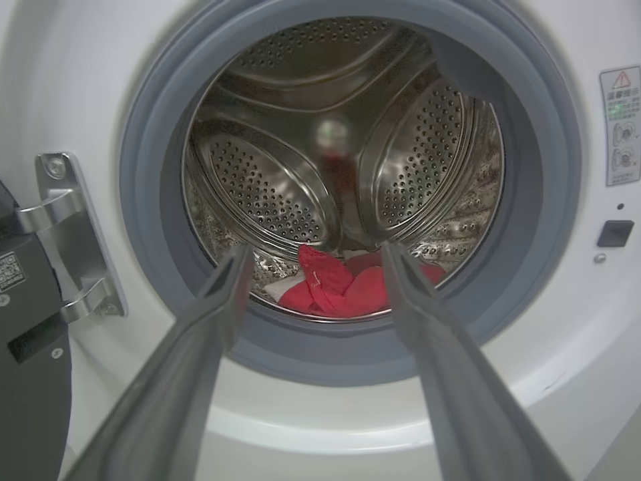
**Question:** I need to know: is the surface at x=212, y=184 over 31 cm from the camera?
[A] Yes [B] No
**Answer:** A

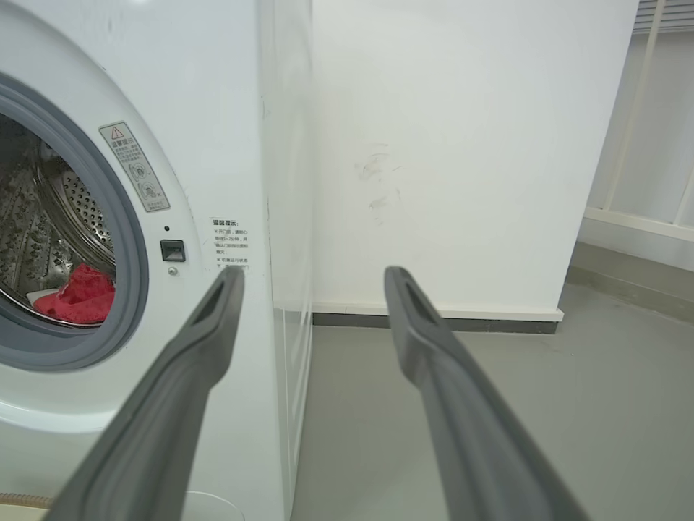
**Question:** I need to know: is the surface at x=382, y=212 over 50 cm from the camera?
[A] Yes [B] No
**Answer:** A

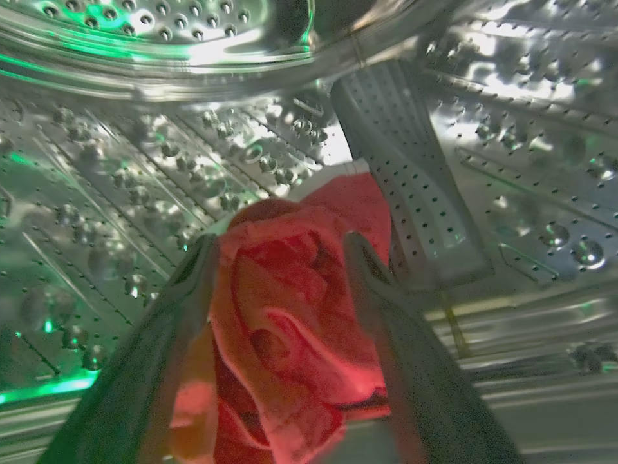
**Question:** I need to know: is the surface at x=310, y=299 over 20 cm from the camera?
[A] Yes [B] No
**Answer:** B

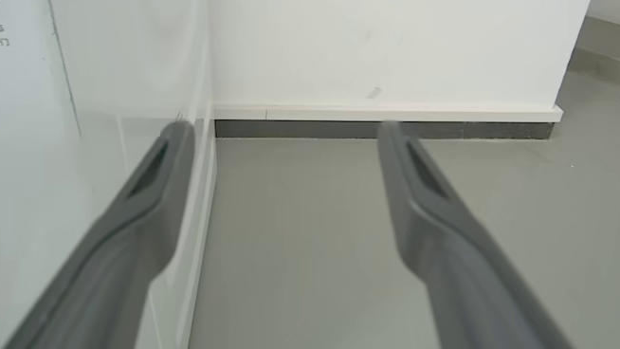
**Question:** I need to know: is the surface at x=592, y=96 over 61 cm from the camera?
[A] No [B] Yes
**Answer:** B

